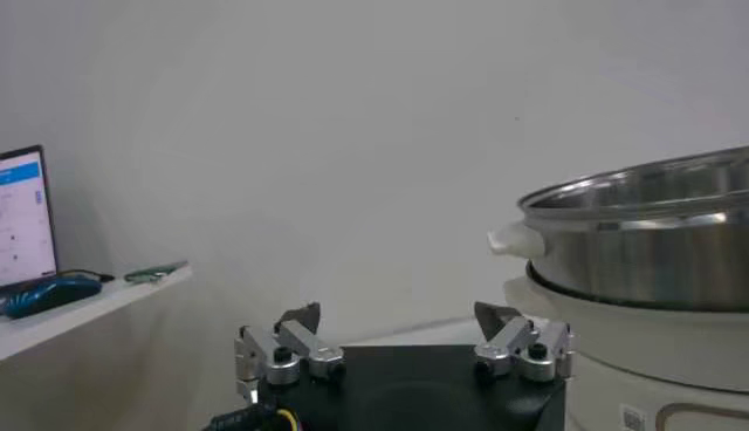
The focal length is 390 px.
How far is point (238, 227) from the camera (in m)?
0.732
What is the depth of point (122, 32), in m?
0.727
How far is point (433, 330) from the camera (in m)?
0.669
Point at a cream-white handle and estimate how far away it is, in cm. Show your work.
Location: (519, 241)
Edges: (488, 240), (543, 240)
Apparent size = 543 - 488 = 55 px
Physical size: about 5.1 cm
Depth = focal length * physical size / apparent size = 390 * 5.1 / 55 = 36.2 cm
